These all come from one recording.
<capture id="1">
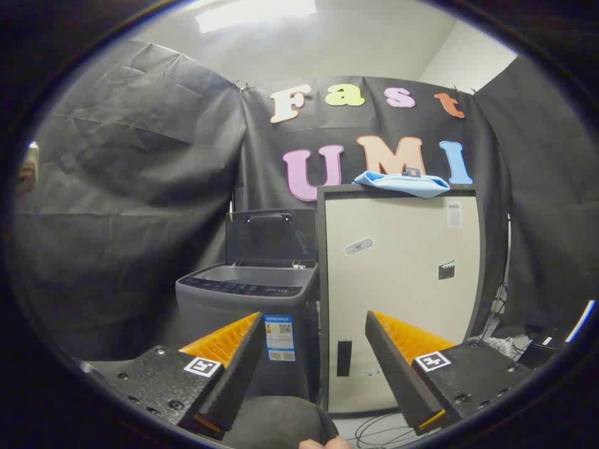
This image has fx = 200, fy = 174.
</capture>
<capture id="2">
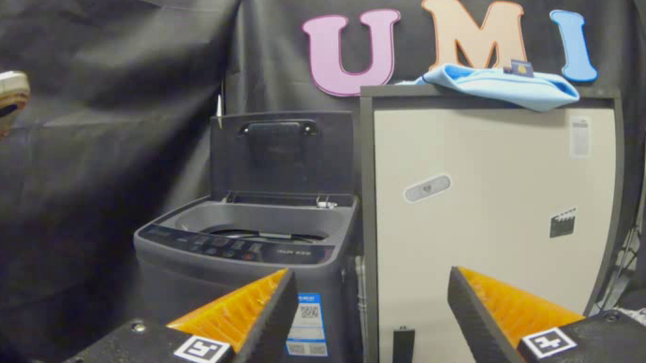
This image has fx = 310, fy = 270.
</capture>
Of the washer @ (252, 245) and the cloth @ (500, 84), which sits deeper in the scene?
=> the washer
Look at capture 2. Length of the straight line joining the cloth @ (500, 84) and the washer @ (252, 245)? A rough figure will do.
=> 412 mm
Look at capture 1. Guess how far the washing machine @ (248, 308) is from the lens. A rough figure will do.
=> 383 mm
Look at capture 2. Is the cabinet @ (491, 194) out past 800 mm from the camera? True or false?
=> false
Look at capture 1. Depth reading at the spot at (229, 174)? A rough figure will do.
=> 937 mm
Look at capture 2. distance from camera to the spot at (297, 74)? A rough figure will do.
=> 875 mm
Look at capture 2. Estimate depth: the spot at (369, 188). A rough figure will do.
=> 351 mm
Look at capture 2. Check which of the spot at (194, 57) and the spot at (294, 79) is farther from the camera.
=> the spot at (294, 79)
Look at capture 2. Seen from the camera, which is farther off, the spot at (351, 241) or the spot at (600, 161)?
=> the spot at (351, 241)
